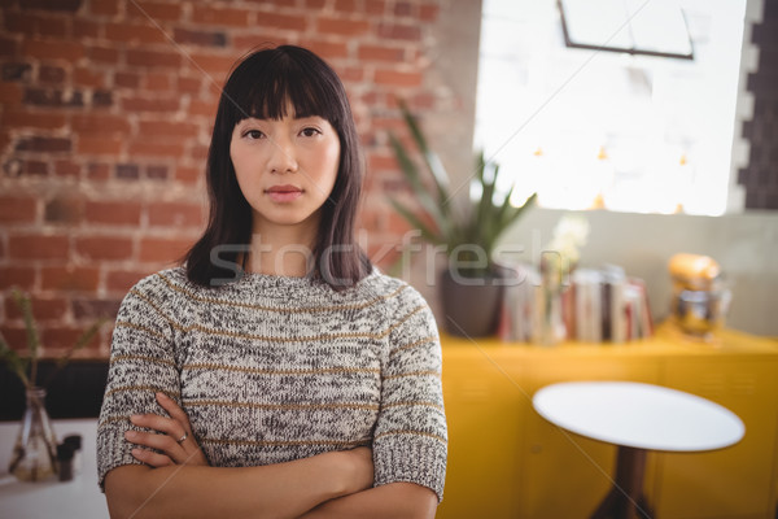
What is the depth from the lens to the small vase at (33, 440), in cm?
122.9
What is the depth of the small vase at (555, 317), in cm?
218.0
